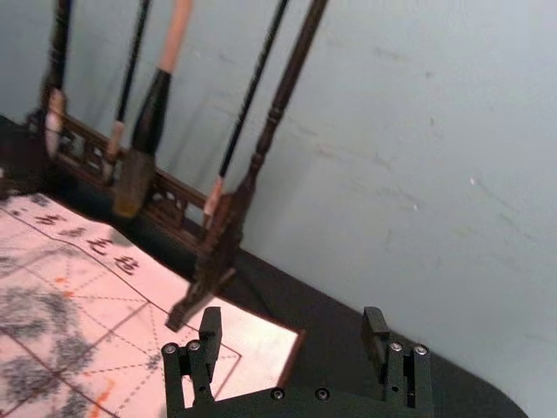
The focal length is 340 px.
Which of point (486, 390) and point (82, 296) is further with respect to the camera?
point (486, 390)

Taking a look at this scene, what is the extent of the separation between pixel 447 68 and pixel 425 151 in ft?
0.28

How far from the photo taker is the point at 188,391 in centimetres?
25.7

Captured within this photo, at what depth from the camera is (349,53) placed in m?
0.36

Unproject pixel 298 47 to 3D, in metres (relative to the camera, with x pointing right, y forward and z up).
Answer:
(0.017, 0.254, 0.120)

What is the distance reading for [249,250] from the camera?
460mm

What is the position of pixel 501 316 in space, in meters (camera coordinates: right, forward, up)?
(0.257, 0.388, -0.123)

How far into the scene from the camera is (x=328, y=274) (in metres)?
0.44

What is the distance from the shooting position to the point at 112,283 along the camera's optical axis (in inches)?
12.52

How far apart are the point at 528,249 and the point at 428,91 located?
20.0 centimetres

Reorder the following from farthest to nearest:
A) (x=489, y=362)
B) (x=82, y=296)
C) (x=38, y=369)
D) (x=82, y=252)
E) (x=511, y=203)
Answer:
(x=489, y=362)
(x=511, y=203)
(x=82, y=252)
(x=82, y=296)
(x=38, y=369)

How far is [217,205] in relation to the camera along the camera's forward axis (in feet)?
1.00

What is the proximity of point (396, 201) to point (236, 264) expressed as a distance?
20.4cm

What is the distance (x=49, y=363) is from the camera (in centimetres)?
23.7

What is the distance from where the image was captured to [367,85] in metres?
0.37

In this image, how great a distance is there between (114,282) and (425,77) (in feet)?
1.21

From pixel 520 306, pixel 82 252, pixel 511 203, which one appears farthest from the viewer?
pixel 520 306

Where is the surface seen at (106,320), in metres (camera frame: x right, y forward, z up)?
(-0.142, 0.285, -0.093)

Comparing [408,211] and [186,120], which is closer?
[408,211]

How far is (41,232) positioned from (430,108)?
0.42 metres

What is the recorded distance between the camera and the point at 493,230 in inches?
14.45

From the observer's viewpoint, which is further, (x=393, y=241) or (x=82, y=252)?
(x=393, y=241)

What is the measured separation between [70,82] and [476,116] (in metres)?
0.53
